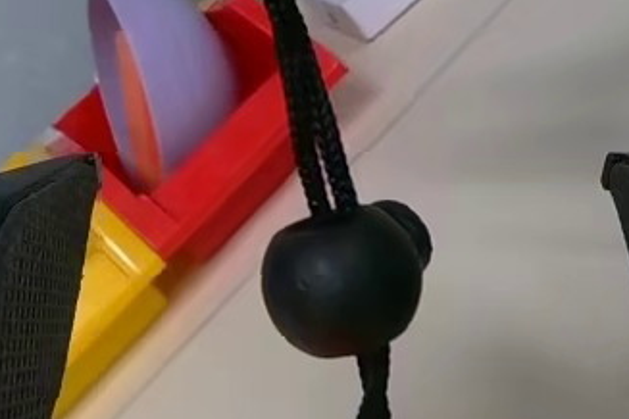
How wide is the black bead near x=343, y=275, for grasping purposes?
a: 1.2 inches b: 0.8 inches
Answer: b
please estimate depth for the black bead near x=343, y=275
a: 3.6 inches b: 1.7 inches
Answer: a
